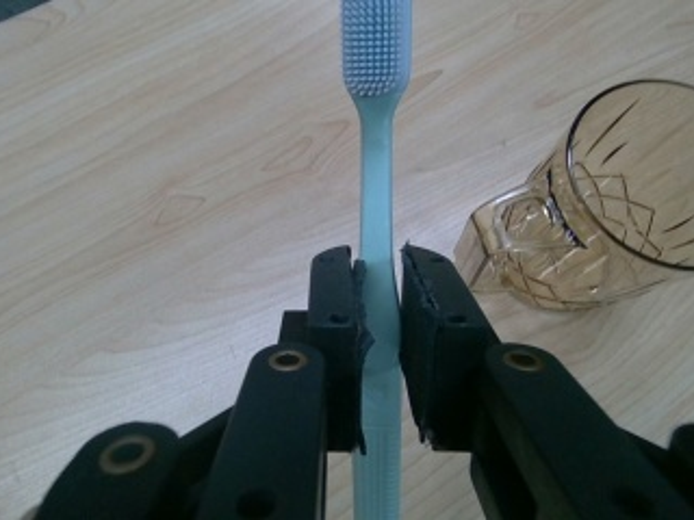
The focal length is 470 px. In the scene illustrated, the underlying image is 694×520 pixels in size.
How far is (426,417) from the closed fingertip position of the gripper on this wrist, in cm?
3.8

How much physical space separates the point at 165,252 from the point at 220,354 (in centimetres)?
6.6

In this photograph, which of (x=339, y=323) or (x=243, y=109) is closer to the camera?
(x=339, y=323)

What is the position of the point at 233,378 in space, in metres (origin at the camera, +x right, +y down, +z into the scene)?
(-0.060, 0.062, 0.243)

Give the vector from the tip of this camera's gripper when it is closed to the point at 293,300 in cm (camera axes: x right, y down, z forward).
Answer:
(-3.5, 1.4, 14.4)

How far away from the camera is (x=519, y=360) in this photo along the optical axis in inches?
2.95

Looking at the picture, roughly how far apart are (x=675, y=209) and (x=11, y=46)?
399 mm

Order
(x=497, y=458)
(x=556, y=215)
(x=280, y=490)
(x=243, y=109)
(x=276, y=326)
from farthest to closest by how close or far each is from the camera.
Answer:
(x=243, y=109) → (x=276, y=326) → (x=556, y=215) → (x=497, y=458) → (x=280, y=490)

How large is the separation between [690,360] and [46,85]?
41.2 cm

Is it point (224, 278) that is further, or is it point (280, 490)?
point (224, 278)

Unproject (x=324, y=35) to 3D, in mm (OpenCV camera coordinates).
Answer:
(-15, -150, 313)

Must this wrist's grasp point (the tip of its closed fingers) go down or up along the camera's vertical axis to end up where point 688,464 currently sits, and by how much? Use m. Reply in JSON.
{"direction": "down", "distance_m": 0.017}

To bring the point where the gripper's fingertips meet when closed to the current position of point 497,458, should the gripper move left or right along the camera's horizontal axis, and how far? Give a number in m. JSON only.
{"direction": "right", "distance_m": 0.018}

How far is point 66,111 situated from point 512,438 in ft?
1.054

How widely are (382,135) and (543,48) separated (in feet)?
0.914

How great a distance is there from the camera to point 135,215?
269 millimetres

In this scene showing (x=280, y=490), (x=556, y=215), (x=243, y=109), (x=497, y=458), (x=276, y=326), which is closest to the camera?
(x=280, y=490)

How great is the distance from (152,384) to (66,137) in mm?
163

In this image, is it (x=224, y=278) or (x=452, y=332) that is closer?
(x=452, y=332)

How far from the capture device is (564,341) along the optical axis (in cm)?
25.6

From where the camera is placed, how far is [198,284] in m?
0.258

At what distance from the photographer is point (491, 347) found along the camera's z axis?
3.03 inches

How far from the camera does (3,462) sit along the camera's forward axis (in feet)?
0.739

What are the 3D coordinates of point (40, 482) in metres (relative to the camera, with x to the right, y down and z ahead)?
(-0.151, 0.109, 0.224)

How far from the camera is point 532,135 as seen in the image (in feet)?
0.971

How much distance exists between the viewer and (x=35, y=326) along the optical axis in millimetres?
246

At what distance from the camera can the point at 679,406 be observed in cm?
24.9
